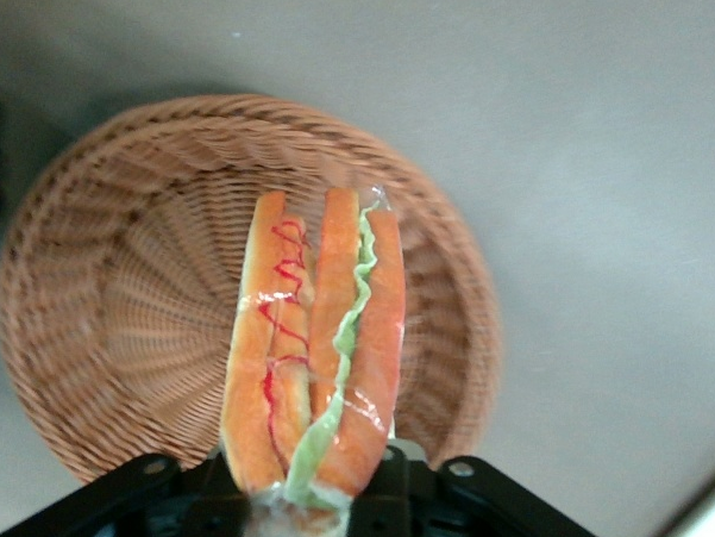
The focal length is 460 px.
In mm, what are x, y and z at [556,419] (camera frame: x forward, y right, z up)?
(337, 147, -112)

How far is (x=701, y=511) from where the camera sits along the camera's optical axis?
1.164ft

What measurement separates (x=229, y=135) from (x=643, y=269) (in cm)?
27.2

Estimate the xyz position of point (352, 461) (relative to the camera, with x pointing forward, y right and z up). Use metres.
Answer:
(0.103, -0.001, -0.043)

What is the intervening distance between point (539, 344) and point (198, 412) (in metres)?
0.245

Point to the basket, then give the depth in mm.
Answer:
(110,324), 313 mm

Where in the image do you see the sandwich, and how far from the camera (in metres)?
(317, 354), 0.122 metres

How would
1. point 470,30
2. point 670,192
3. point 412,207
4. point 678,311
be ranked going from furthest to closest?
point 678,311
point 670,192
point 470,30
point 412,207

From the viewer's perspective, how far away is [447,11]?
26.0 centimetres

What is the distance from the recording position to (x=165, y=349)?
31.4 centimetres

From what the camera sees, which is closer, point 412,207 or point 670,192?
point 412,207

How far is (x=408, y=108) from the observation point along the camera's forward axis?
0.276 meters

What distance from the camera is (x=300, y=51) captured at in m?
0.269

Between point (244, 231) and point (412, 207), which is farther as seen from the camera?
point (244, 231)

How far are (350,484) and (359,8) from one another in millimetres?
252

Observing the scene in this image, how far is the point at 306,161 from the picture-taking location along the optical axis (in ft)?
0.842

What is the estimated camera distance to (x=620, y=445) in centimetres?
34.2

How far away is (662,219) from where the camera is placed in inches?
11.44
